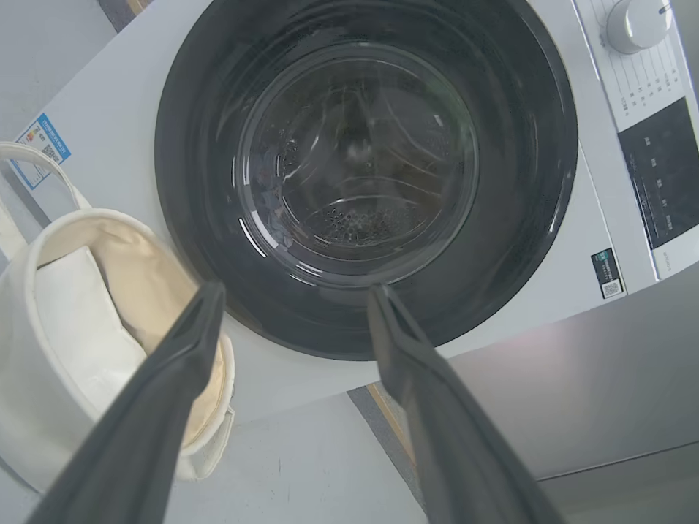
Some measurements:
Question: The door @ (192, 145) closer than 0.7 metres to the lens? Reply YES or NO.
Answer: YES

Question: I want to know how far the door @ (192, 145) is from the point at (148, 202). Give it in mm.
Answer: 119 millimetres

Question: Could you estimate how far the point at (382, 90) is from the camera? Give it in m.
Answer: 0.428 metres

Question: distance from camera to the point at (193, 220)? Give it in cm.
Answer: 42.3 centimetres

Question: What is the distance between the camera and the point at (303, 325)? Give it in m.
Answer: 0.492 metres

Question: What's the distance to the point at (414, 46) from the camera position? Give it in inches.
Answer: 15.4 inches

